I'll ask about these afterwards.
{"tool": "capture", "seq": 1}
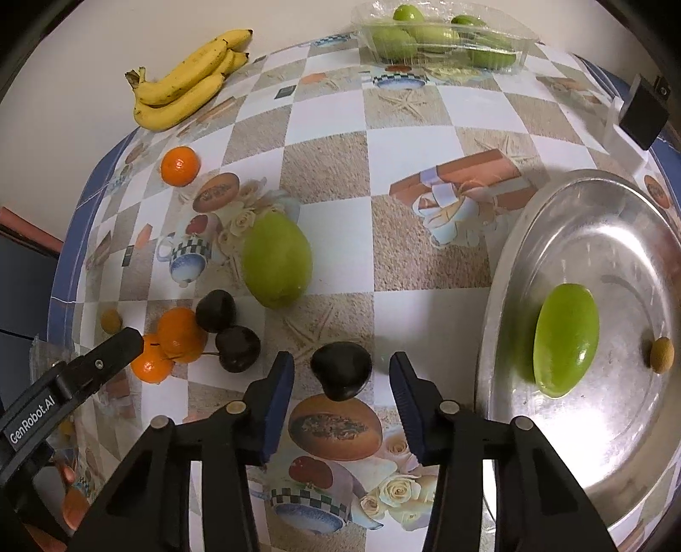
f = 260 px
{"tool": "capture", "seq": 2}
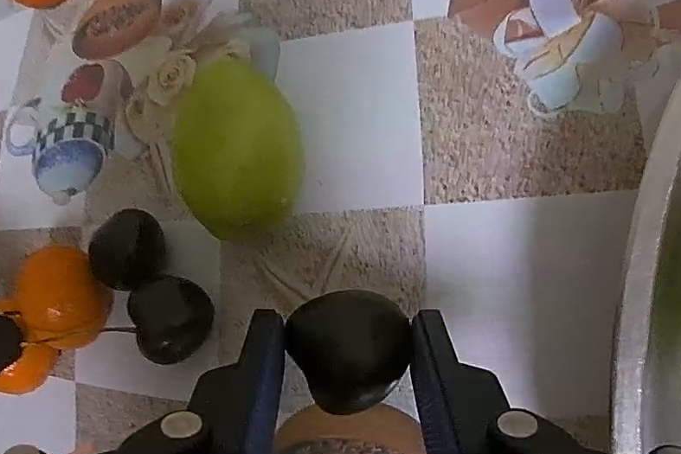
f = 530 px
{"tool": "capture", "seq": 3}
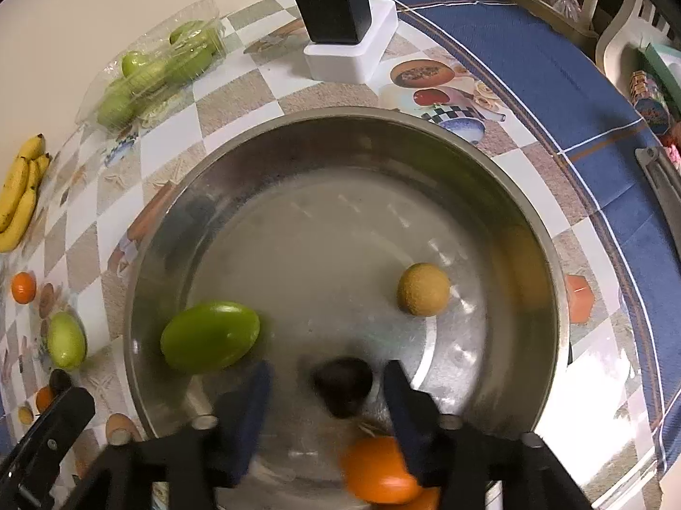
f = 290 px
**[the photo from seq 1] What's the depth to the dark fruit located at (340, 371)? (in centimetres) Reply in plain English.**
11.5 centimetres from the camera.

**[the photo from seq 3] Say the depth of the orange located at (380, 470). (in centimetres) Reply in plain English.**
I'd estimate 10.5 centimetres.

